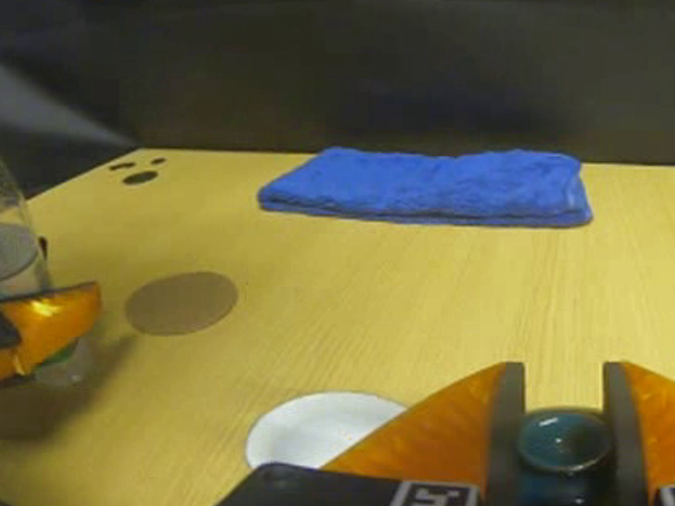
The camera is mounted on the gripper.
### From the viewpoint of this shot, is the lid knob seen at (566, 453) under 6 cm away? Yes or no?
no

